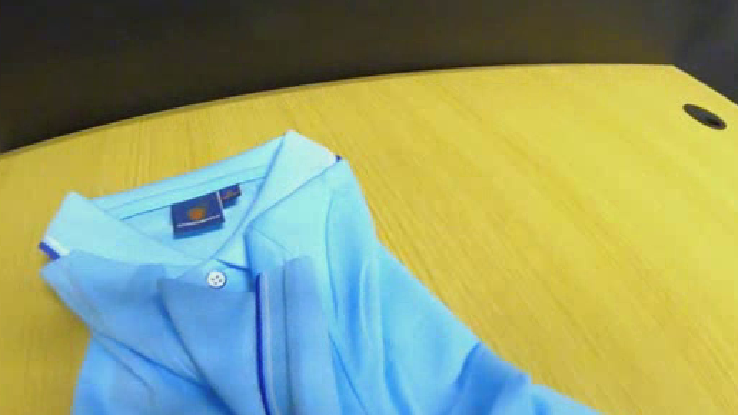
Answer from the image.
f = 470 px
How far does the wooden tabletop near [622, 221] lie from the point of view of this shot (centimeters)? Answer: About 24.0 cm.
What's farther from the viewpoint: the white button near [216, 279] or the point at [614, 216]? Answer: The point at [614, 216], it's more distant.
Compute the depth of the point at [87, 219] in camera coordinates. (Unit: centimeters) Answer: That's 20.4 cm.
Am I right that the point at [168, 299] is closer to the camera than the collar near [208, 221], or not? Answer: Yes
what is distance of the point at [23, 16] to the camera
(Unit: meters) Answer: It's 0.192 m away.
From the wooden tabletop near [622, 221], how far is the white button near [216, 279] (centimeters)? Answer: Just about 22.4 cm.
